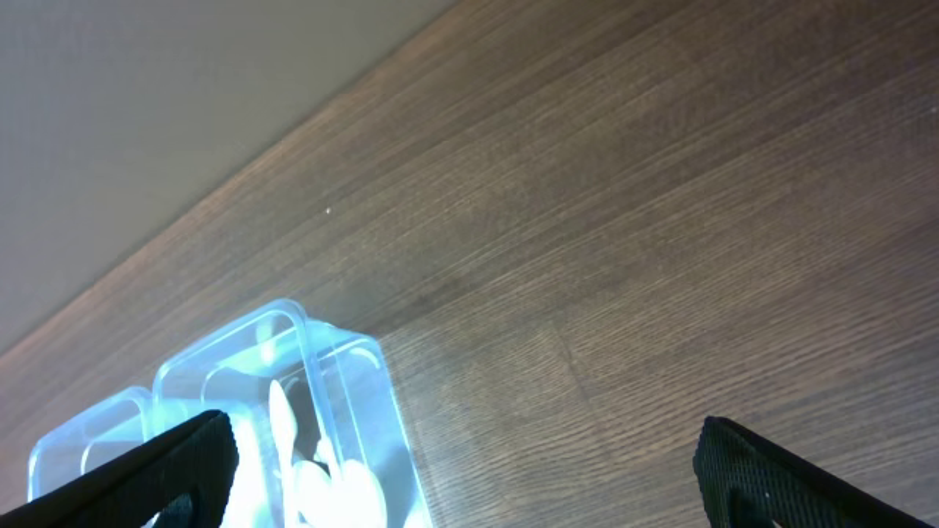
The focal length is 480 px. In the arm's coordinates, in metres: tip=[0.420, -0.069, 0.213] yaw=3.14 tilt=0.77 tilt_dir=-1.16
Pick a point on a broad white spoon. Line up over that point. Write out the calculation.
Broad white spoon: pixel (282, 417)
Where the gripper would land: (598, 406)
Error right in the image ≈ -0.246 m
Error up in the image ≈ -0.013 m
Image right, in the arm's axes = (cos(yaw), sin(yaw)) = (cos(3.14), sin(3.14)) = (-1.000, 0.002)
Image up, in the arm's axes = (-sin(yaw), cos(yaw)) = (-0.002, -1.000)
Move = error right × image right + error up × image up = -0.246 × (-1.000, 0.002) + (-0.013) × (-0.002, -1.000) = (0.246, 0.013) m
New position = tip + move = (0.420, -0.069) + (0.246, 0.013) = (0.666, -0.056) m
Distance to move = √(0.246² + 0.013²) = 0.246 m
Lined up already (within 0.02 m)? 0.246 ≥ 0.02, so no
